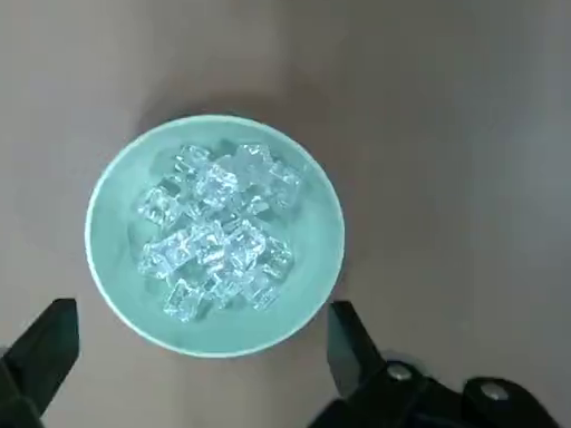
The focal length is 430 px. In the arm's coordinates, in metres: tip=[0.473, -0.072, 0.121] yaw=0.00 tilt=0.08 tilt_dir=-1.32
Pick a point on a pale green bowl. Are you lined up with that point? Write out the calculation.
Pale green bowl: at (230, 333)
Going straight down, the gripper lands at: (213, 218)
Gap right in the image ≈ 0.009 m
Gap up in the image ≈ -0.067 m
Image right, in the arm's axes = (cos(yaw), sin(yaw)) = (cos(0.00), sin(0.00)) = (1.000, 0.000)
Image up, in the arm's axes = (-sin(yaw), cos(yaw)) = (0.000, 1.000)
Move = gap right · image right + gap up · image up = 0.009 · (1.000, 0.000) + (-0.067) · (0.000, 1.000) = (0.009, -0.067) m
Goal = tip + move = (0.473, -0.072) + (0.009, -0.067) = (0.482, -0.139) m
Length of the move = √(0.009² + (-0.067)²) = 0.068 m
Lined up (within 0.02 m)? 0.068 ≥ 0.02, so no
